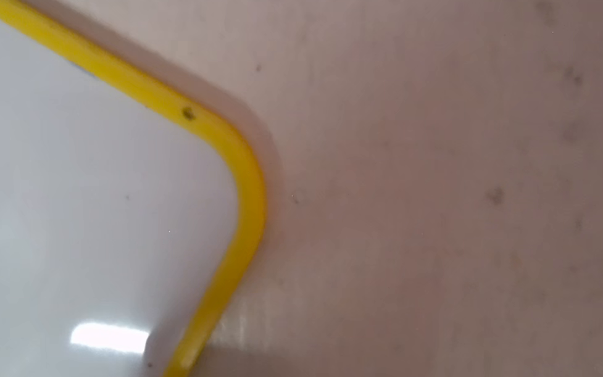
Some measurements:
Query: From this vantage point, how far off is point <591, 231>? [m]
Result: 0.095
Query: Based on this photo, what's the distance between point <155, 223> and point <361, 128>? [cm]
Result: 5.3
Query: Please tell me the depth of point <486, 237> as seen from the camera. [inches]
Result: 3.8
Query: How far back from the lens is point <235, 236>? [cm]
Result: 9.9
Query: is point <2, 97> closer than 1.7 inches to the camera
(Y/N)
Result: N.
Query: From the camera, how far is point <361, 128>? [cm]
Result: 9.3
